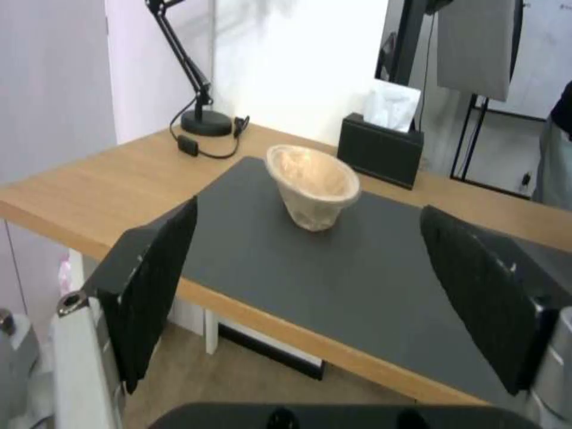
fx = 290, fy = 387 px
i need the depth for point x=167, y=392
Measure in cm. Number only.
113.6
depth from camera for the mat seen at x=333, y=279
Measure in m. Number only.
0.393
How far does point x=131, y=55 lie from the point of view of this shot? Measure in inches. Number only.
40.1
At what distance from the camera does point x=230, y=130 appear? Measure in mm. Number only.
839
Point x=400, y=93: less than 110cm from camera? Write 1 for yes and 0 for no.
1
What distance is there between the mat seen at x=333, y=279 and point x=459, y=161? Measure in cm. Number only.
296.5
